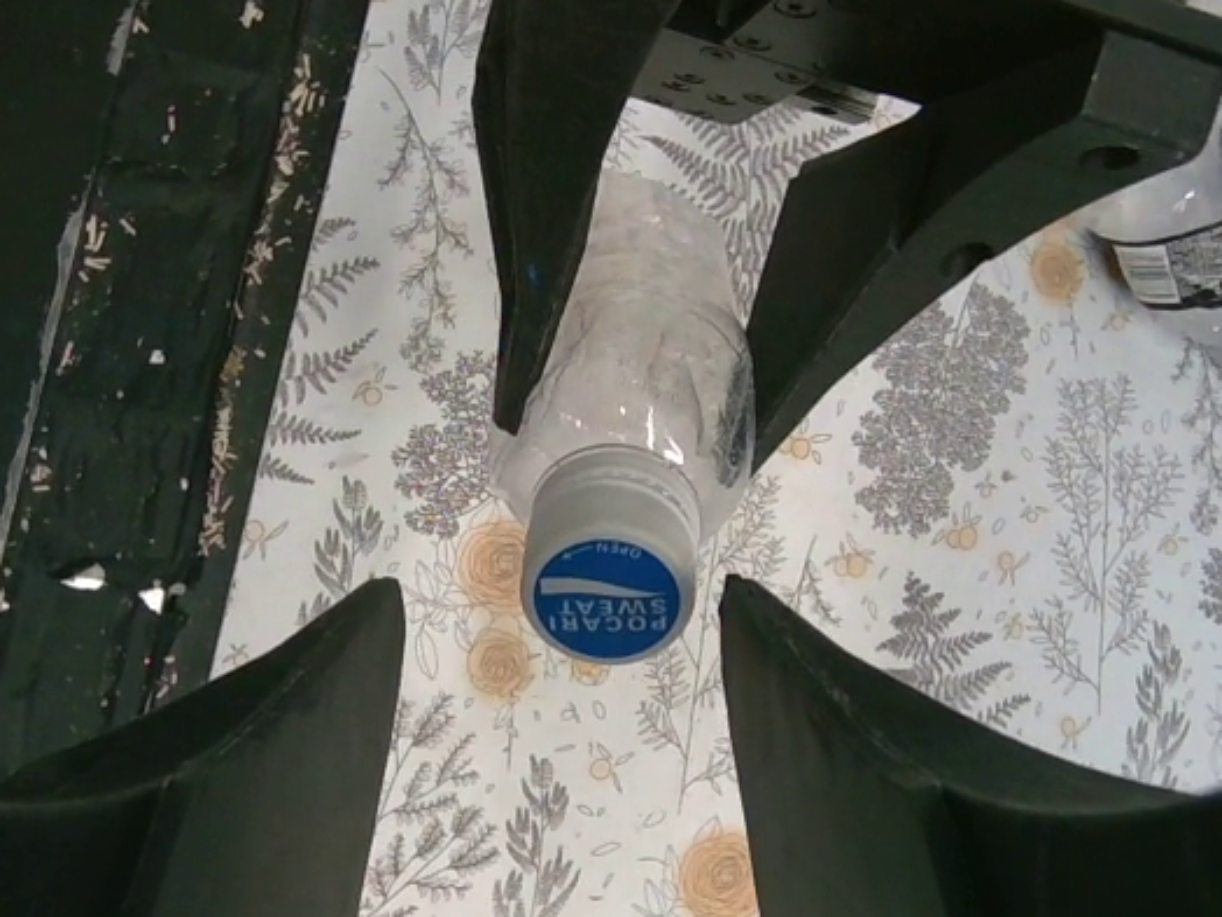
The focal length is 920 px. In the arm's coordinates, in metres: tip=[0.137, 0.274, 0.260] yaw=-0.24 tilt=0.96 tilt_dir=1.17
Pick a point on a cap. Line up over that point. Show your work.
Cap: at (612, 526)
Where the gripper would land: (557, 596)
Gap right in the image ≈ 0.008 m
Gap up in the image ≈ 0.011 m
Image right, in the arm's axes = (cos(yaw), sin(yaw)) = (cos(-0.24), sin(-0.24)) = (0.971, -0.238)
Image up, in the arm's axes = (-sin(yaw), cos(yaw)) = (0.238, 0.971)
Move = gap right · image right + gap up · image up = 0.008 · (0.971, -0.238) + 0.011 · (0.238, 0.971) = (0.010, 0.009) m
New position = tip + move = (0.137, 0.274) + (0.010, 0.009) = (0.147, 0.283) m
Length of the move = √(0.010² + 0.009²) = 0.013 m
Lined up before moving (within 0.02 m)? 0.013 < 0.02, so yes
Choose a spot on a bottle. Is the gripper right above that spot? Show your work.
Bottle: at (623, 470)
Where the gripper would land: (557, 596)
Gap right in the image ≈ 0.012 m
Gap up in the image ≈ 0.022 m
Image right, in the arm's axes = (cos(yaw), sin(yaw)) = (cos(-0.24), sin(-0.24)) = (0.971, -0.238)
Image up, in the arm's axes = (-sin(yaw), cos(yaw)) = (0.238, 0.971)
Move = gap right · image right + gap up · image up = 0.012 · (0.971, -0.238) + 0.022 · (0.238, 0.971) = (0.017, 0.019) m
New position = tip + move = (0.137, 0.274) + (0.017, 0.019) = (0.154, 0.293) m
Length of the move = √(0.017² + 0.019²) = 0.025 m
Lined up (within 0.02 m)? 0.025 ≥ 0.02, so no
